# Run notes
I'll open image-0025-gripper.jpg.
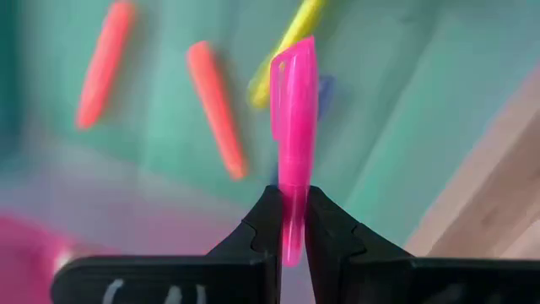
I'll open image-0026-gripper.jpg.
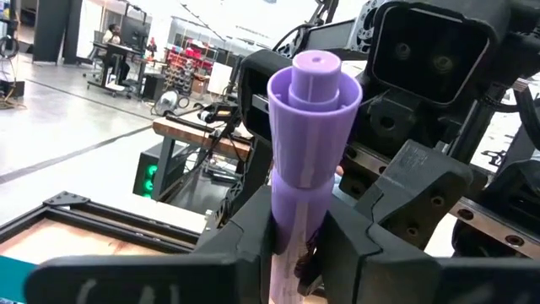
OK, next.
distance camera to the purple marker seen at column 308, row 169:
65 mm
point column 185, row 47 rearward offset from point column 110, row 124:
864 mm
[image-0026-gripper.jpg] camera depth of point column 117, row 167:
2466 mm
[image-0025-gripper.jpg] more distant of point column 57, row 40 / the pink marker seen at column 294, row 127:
Point column 57, row 40
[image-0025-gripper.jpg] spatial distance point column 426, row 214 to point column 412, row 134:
58 mm
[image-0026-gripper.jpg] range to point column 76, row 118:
3178 mm
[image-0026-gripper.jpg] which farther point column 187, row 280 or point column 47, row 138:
Point column 47, row 138
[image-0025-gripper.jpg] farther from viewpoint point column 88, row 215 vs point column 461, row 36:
Point column 88, row 215
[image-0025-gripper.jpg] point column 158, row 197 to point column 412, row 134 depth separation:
26 mm
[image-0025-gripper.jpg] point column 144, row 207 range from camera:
178 mm
